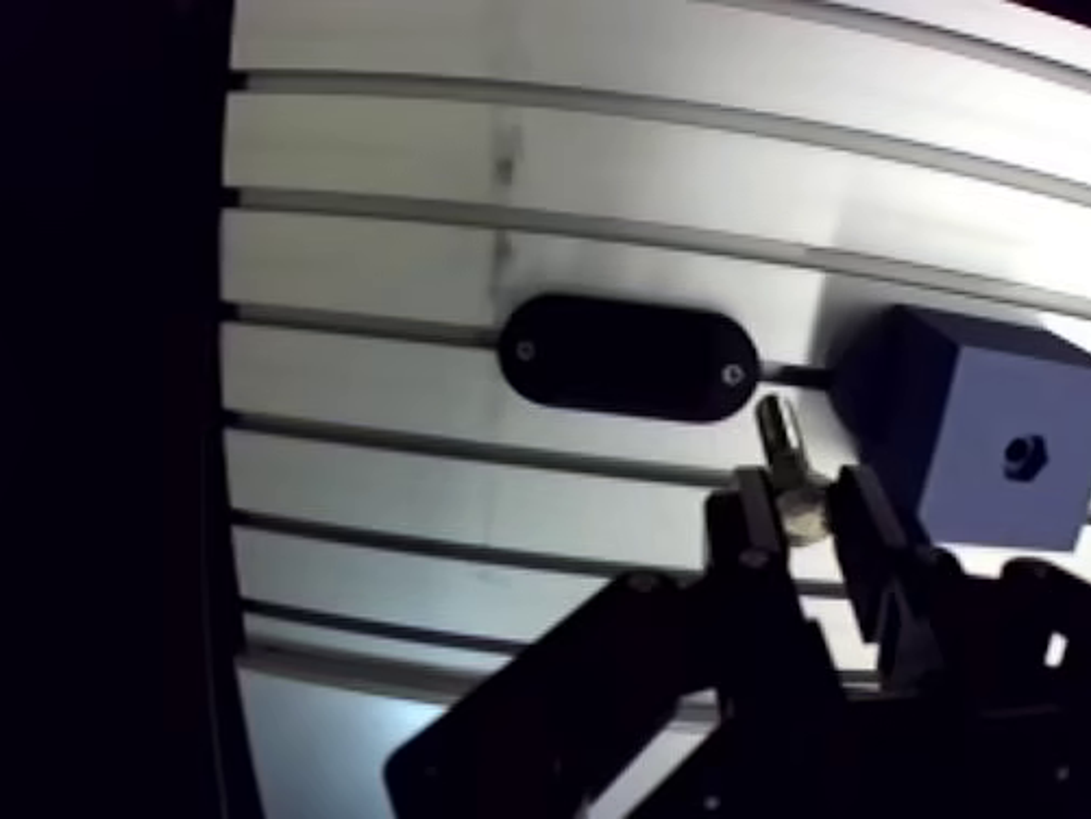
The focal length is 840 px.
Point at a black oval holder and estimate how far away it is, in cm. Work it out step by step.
Position in the image: (628, 358)
Endpoints: (495, 343), (761, 372)
Size in pixels = √((761 − 495)² + (372 − 343)²) = 268 px
True size ≈ 10.6 cm
Distance from the camera = focal length × true size ÷ size in pixels = 840 × 10.6 ÷ 268 = 33.2 cm
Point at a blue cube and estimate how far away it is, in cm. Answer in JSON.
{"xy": [987, 425], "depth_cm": 27.8}
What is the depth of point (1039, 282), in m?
0.332
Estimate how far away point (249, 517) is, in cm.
36.3
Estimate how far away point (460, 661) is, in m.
0.388
